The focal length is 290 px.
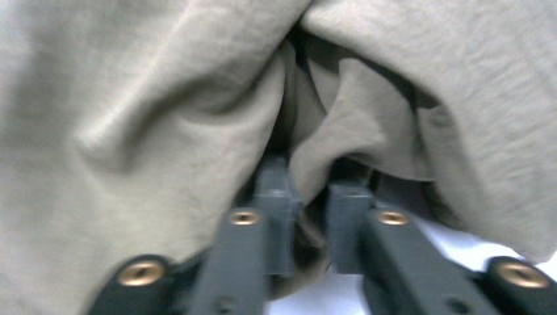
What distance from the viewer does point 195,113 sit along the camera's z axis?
0.317 feet

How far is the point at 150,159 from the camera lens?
0.362ft

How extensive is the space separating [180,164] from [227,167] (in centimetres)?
2.2

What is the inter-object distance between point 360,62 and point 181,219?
0.085 meters

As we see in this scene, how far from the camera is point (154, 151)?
10.8 cm

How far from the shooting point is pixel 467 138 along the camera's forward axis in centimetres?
7.8

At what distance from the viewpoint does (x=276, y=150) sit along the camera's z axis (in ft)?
0.374

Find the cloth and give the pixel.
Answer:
[130, 99]

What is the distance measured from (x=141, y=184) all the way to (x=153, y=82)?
4.7 centimetres

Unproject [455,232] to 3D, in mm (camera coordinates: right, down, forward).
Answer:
(93, 40, 148)

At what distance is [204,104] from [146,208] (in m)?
0.051

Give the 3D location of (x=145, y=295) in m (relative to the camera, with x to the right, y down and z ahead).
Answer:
(-0.025, 0.026, 0.052)

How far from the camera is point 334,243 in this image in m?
0.079

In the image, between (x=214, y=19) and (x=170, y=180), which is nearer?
(x=214, y=19)

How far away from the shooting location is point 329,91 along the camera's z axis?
3.64 inches

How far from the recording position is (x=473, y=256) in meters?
0.140

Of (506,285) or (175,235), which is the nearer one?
(506,285)

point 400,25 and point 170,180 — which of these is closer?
point 400,25
